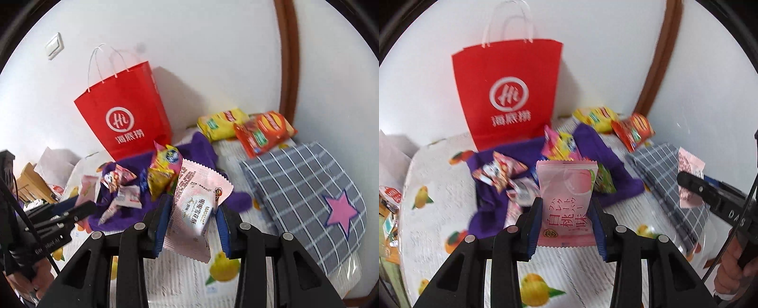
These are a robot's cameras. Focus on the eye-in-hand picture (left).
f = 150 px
1. Identify whichever of point 300,102 and the pale pink snack wrapper located at 194,208 lies farther from the camera.
point 300,102
2. Identify whichever of point 227,246 and point 89,98 lies farther from the camera.
point 89,98
3. Identify whichever of point 273,258 and point 267,122 lies farther from the camera.
point 267,122
4. Identify whichever of point 239,61 and point 235,208 lies farther from the camera.
point 239,61
5. How far is the pale pink snack wrapper located at 194,208 away from point 300,102?
about 587 mm
6. For the log: distance between point 89,98 and point 273,258?
about 457 mm
